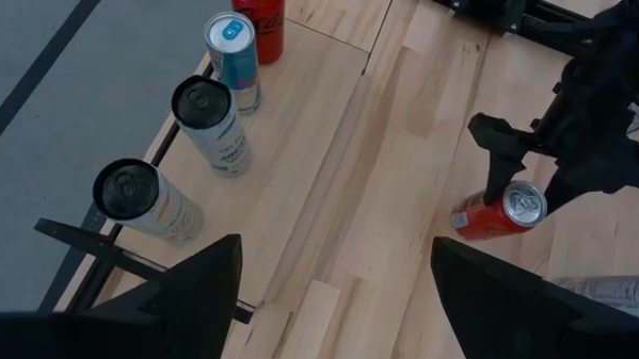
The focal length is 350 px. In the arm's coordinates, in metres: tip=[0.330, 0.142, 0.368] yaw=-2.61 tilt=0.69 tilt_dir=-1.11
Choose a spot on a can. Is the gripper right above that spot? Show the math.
Can: pixel (230, 31)
Spot straight below the gripper: (306, 303)
Offset right in the picture: about -0.089 m
Offset up in the picture: about 0.267 m
Picture right, in the arm's axes = (cos(yaw), sin(yaw)) = (cos(-2.61), sin(-2.61)) = (-0.862, -0.507)
Picture up, in the arm's axes = (-sin(yaw), cos(yaw)) = (0.507, -0.862)
Move = offset right * picture right + offset up * picture up = -0.089 * (-0.862, -0.507) + 0.267 * (0.507, -0.862) = (0.212, -0.185) m
Target = tip + move = (0.330, 0.142) + (0.212, -0.185) = (0.542, -0.043) m
Length of the move = sqrt(0.212^2 + (-0.185)^2) = 0.281 m
Lined up (within 0.02 m)? 0.281 >= 0.02, so no
